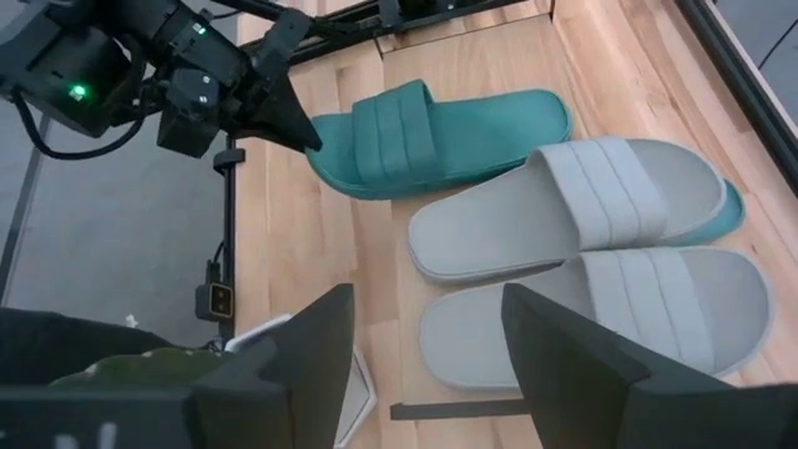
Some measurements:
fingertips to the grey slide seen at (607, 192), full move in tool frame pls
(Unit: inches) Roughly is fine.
6 inches to the right, 1 inch down, 8 inches forward.
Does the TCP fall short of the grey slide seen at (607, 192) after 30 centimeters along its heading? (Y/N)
N.
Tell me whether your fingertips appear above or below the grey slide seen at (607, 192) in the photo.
The fingertips appear below the grey slide seen at (607, 192) in the photo.
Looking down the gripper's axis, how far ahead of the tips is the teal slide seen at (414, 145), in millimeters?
272 millimeters.
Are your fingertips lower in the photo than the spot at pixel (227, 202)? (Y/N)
Y.
